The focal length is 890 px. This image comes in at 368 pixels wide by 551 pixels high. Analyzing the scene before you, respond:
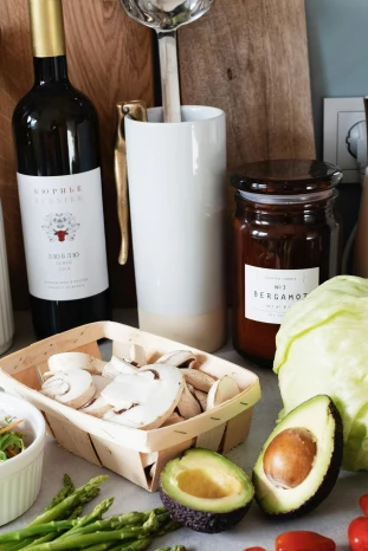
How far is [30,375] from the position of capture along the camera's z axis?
3.61ft

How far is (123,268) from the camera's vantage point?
4.65ft

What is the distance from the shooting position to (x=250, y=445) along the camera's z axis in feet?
3.38

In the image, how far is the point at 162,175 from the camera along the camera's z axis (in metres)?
1.16

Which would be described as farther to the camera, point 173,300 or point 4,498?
point 173,300

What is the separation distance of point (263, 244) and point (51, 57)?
36cm

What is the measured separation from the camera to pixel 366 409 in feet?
3.06

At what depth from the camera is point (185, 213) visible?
118cm

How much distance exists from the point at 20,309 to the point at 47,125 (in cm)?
39

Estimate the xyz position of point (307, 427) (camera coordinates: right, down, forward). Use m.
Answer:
(0.13, 0.16, 0.91)

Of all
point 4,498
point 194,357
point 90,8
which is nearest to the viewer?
point 4,498

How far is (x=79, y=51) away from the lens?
1.31 m

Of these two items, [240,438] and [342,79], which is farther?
[342,79]

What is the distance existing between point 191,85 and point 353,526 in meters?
0.73

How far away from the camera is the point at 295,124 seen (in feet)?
4.37

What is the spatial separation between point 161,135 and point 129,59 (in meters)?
0.22

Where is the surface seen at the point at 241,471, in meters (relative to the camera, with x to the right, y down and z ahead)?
(0.06, 0.20, 0.88)

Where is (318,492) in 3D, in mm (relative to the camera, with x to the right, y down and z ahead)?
(132, 212, 858)

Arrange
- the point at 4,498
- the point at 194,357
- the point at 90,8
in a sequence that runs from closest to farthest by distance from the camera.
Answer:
the point at 4,498 < the point at 194,357 < the point at 90,8

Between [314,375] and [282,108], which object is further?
[282,108]

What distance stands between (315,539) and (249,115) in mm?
713

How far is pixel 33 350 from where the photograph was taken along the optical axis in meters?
1.10

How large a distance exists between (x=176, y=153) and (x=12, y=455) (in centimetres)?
45
